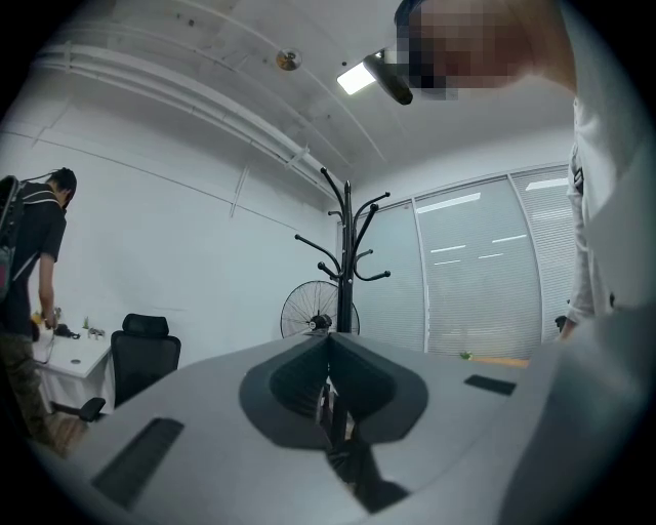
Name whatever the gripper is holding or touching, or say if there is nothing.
Nothing visible
Compute the depth of the surface at x=321, y=278 in camera coordinates. Answer in a sentence.
The surface at x=321, y=278 sits 219cm from the camera.
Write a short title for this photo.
Two people in a white office
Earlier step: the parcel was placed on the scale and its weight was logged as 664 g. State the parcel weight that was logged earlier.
The parcel's logged weight was 664 g.
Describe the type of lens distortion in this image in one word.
Fisheye
